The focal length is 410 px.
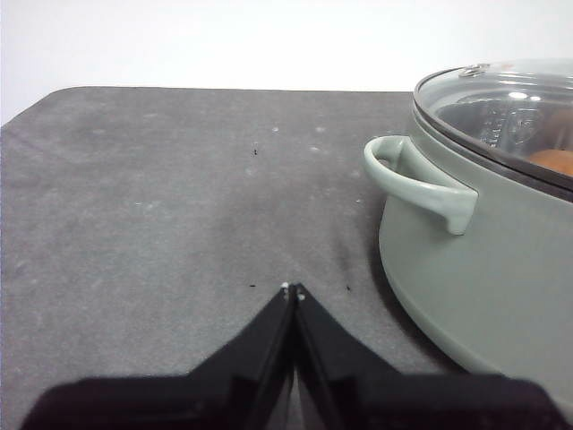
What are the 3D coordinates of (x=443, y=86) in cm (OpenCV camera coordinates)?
(10.9, -9.4, 29.6)

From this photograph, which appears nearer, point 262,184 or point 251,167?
point 262,184

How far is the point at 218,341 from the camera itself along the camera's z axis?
0.268 metres

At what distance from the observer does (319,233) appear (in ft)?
1.226

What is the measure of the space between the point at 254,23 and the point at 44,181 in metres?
0.433

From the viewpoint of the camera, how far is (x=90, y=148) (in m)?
0.511

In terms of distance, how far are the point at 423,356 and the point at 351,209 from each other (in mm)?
179

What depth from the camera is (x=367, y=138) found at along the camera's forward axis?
22.28 inches

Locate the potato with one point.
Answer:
[554,161]

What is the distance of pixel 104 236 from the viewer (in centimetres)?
35.9

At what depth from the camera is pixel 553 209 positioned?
16.8 centimetres

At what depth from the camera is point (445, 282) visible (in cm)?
22.3

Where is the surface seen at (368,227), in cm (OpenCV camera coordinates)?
(7.1, 1.2, 38.3)

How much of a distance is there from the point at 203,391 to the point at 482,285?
18.3cm

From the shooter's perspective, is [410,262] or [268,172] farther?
[268,172]

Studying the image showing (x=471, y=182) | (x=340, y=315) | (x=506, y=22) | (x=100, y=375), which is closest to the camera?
(x=471, y=182)

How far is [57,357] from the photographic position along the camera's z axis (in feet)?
0.834

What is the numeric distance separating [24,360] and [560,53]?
903 mm
